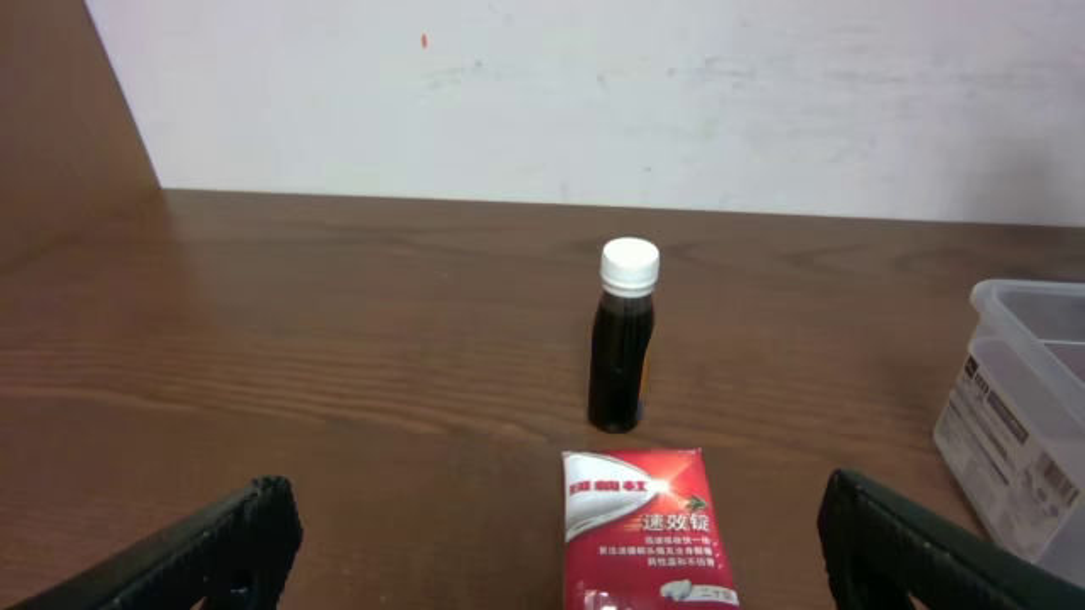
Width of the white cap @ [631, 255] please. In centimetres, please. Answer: 2.9 cm
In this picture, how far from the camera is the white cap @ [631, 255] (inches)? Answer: 11.0 in
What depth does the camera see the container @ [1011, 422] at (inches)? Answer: 9.7 in
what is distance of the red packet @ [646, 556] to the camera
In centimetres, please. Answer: 22.4 cm
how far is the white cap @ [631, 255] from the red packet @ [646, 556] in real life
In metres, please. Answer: 0.140 m
